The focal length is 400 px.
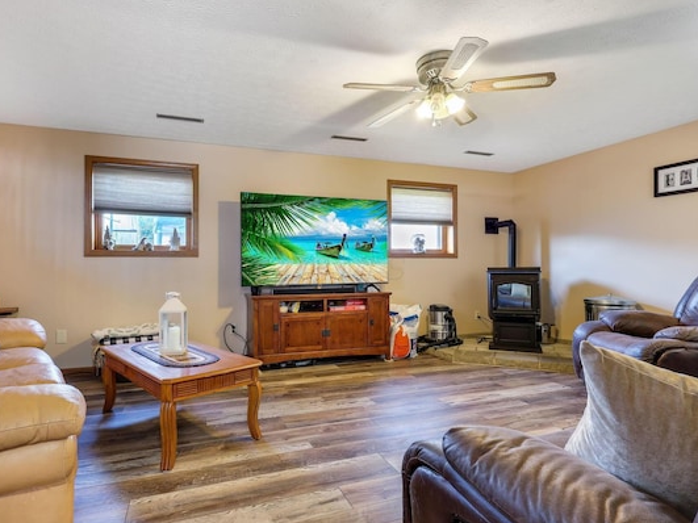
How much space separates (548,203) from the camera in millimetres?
5427

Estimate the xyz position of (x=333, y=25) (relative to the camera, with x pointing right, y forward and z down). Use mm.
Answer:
(-93, 2197, -1296)

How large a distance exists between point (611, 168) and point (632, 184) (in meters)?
0.31

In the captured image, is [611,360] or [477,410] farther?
[477,410]

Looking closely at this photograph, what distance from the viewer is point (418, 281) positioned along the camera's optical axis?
5328 mm

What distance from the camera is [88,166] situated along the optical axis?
3.77 meters

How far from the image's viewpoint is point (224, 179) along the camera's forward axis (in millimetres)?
4329

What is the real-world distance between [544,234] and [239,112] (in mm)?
4221

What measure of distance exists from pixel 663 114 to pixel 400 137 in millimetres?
2297

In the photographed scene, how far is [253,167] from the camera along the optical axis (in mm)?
4463

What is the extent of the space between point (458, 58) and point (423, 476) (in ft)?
6.48

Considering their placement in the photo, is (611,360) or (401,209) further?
(401,209)

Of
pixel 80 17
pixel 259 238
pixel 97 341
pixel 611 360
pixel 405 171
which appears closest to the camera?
pixel 611 360

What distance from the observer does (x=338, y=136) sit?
4109 mm

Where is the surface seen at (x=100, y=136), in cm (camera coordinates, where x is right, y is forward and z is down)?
(-249, 381, -125)

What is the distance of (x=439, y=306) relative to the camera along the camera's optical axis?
510cm

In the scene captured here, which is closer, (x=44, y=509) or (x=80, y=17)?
(x=44, y=509)

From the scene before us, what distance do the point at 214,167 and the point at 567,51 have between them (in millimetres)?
3316

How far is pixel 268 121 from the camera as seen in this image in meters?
3.63

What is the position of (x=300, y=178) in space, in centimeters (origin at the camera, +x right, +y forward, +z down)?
(-59, 470, -99)

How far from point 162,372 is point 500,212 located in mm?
5121

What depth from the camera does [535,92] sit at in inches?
125

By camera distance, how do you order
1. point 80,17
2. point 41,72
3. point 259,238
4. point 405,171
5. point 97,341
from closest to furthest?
point 80,17, point 41,72, point 97,341, point 259,238, point 405,171
